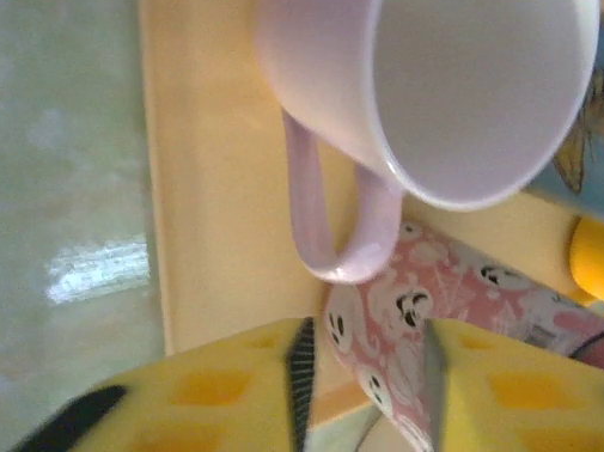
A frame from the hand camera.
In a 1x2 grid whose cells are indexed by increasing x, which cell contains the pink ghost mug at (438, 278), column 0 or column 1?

column 1

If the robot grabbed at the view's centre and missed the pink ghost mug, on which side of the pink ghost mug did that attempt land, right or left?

left

